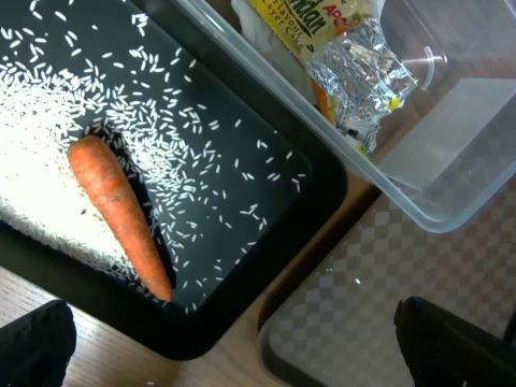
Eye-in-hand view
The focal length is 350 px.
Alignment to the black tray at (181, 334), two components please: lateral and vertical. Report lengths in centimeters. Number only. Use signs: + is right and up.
-4.1, -15.5

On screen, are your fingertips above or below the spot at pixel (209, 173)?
below

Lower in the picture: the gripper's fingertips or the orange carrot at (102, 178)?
the gripper's fingertips

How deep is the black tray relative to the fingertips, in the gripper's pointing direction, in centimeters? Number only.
13.3

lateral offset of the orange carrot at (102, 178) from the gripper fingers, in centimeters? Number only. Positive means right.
-8.2

